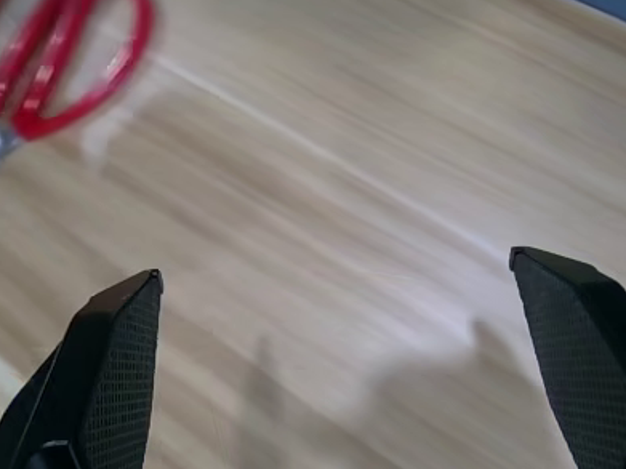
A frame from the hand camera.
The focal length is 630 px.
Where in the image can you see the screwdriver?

Not in the image.

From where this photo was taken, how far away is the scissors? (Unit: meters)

0.280 meters.

